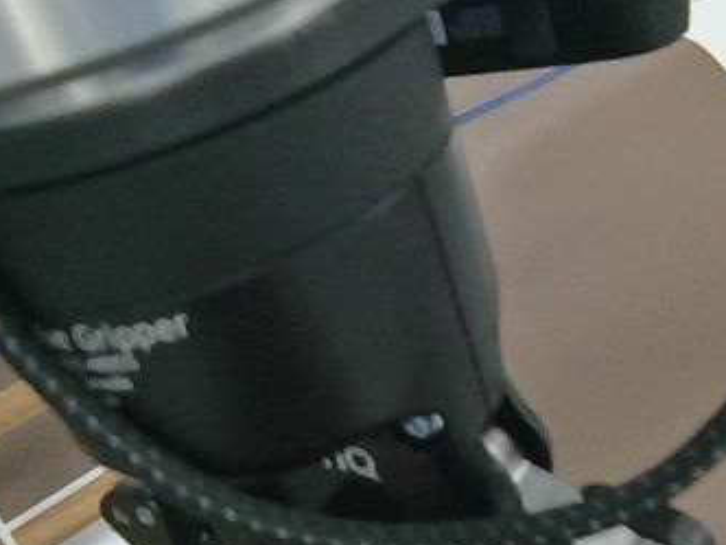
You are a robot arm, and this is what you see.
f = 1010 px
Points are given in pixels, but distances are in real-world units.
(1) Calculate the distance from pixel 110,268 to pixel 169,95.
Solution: about 25 mm
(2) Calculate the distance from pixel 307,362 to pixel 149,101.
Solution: about 40 mm
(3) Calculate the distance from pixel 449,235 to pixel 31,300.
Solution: about 58 mm
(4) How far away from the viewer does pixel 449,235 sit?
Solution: about 142 mm
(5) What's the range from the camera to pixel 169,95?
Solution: about 120 mm
